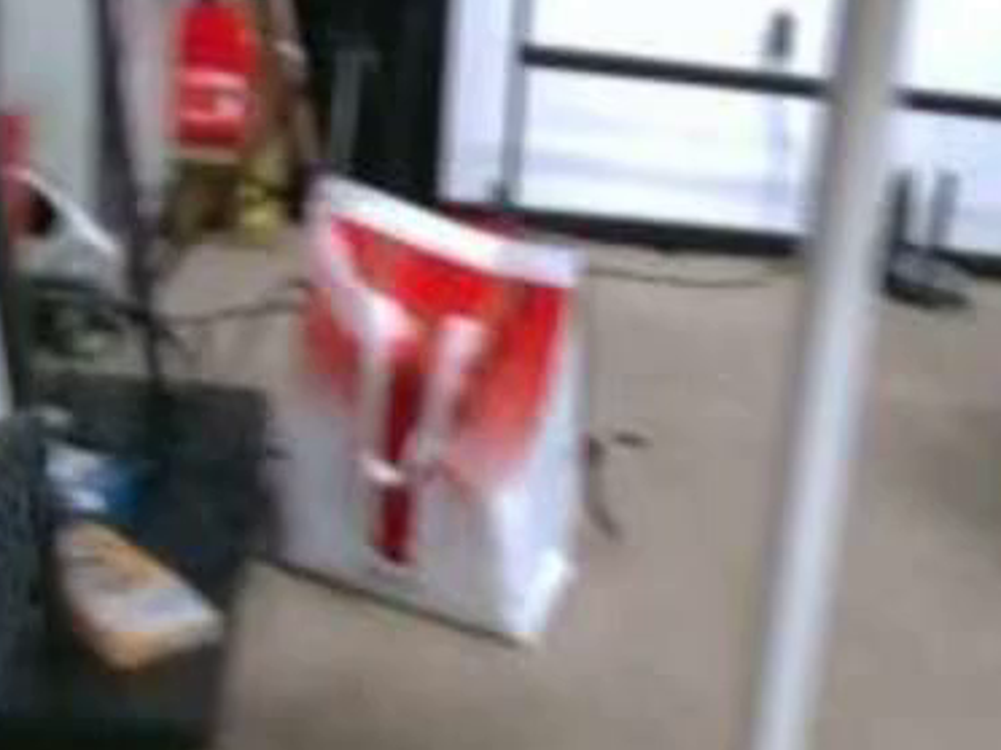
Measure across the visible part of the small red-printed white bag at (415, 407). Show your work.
Real size ≈ 31.3 cm
Opposite edges: (285, 388), (580, 432)
Size in pixels = √((580 − 285)² + (432 − 388)²) = 298 px
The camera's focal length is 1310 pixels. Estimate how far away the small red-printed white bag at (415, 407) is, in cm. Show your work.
Depth = focal length × real size ÷ size in pixels = 1310 × 31.3 ÷ 298 = 137.6 cm
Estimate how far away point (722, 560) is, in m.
1.579
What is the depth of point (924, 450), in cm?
201.7
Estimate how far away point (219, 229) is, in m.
2.548
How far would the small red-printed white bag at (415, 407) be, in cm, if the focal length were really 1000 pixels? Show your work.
Depth = focal length × real size ÷ size in pixels = 1000 × 31.3 ÷ 298 = 105.0 cm
